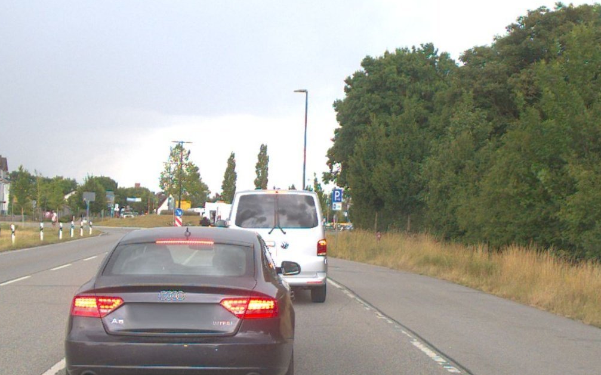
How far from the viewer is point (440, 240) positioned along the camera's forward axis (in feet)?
120

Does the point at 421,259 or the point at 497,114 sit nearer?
the point at 421,259

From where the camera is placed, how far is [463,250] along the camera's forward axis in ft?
109

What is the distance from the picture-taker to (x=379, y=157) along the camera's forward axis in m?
57.2

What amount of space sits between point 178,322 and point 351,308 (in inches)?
377

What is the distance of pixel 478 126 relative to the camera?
4430 cm

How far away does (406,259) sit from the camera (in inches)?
1383

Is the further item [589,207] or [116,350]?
[589,207]

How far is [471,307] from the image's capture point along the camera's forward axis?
58.1 feet

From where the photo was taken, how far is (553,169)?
32.3 m

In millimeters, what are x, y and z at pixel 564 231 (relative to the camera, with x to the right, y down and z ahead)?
(7912, 1250, 28995)

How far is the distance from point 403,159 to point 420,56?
2241cm

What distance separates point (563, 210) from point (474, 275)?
3488mm

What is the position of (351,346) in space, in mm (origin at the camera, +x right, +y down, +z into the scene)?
(608, 1809, 11422)

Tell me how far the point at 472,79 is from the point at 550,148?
21653mm

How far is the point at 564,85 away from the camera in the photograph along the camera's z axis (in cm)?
3055

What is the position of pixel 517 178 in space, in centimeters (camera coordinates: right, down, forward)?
(716, -27, 3187)

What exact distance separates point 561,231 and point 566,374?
69.0 feet

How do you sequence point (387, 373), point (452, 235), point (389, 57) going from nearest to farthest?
point (387, 373) < point (452, 235) < point (389, 57)

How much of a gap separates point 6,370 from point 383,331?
5401mm

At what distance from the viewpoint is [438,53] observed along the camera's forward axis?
72739 mm

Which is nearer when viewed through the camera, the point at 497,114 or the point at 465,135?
the point at 465,135

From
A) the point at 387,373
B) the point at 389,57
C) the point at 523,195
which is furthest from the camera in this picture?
the point at 389,57
